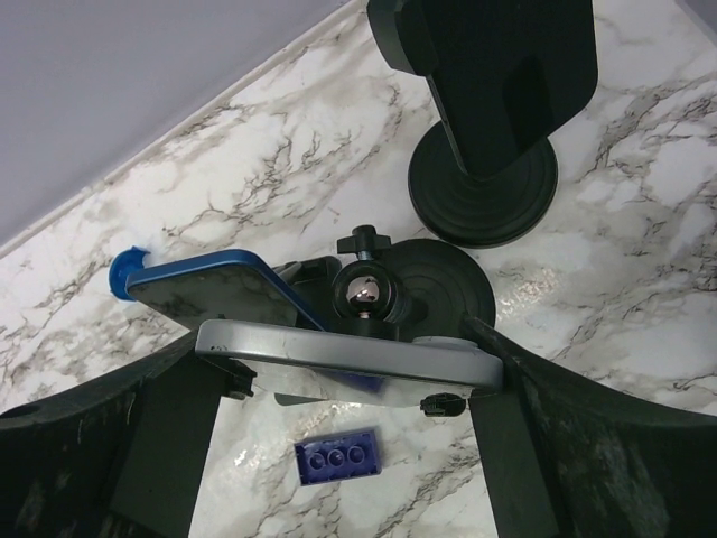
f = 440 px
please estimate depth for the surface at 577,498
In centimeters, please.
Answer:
6.8 centimeters
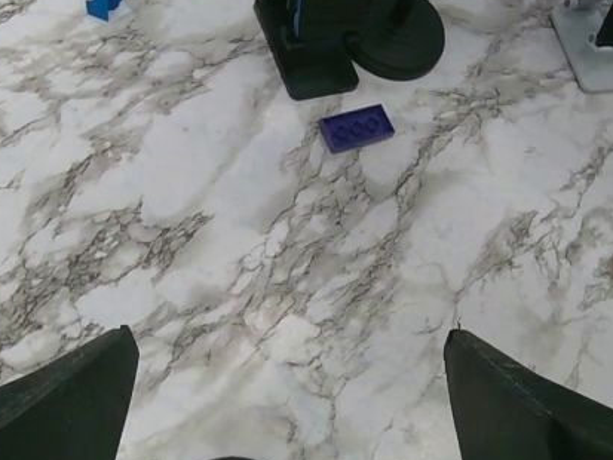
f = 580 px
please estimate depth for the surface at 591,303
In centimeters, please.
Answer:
53.2 centimeters
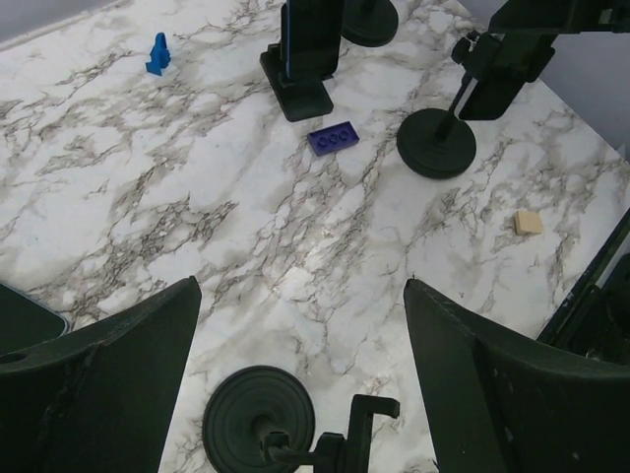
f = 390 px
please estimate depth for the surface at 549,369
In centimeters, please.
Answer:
6.4 centimeters
